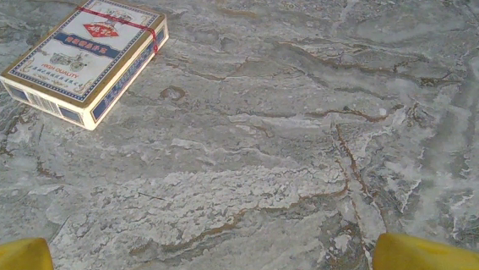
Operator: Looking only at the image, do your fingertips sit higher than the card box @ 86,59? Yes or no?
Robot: No.
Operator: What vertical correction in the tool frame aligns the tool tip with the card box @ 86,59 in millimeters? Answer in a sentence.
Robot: In the wrist camera image, the vertical offset of the card box @ 86,59 from the gripper's pointing line is 26mm up.
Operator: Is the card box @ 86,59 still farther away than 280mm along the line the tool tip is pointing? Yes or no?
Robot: no
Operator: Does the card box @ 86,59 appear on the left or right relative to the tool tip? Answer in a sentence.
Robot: To line up with the card box @ 86,59, the gripper must shift left.
